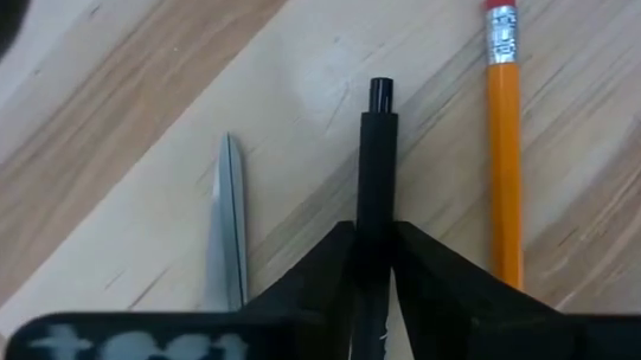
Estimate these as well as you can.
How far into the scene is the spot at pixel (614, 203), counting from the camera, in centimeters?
About 9.4 centimeters

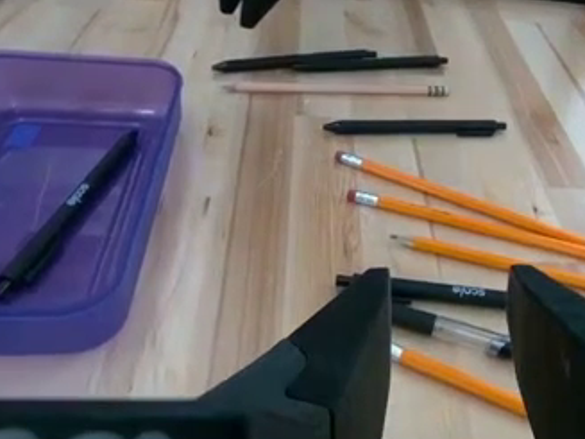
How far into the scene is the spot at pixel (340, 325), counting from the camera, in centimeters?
About 8.0 centimeters

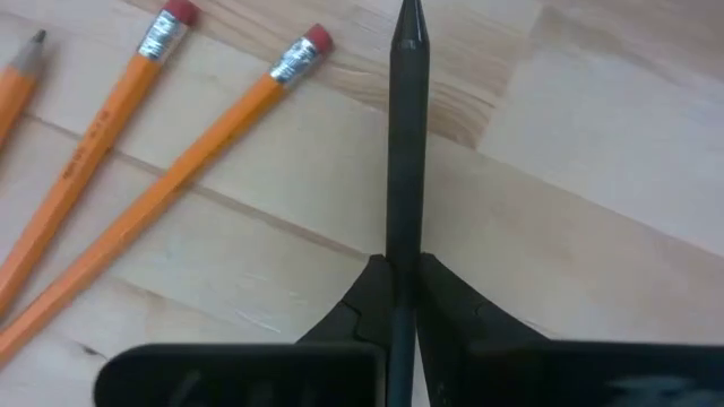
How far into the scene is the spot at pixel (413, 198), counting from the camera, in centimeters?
About 10.1 centimeters

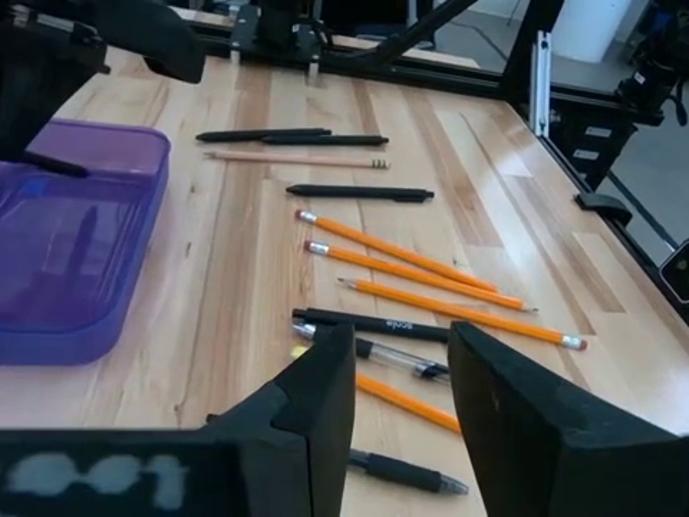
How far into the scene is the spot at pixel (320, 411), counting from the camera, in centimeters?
About 6.5 centimeters

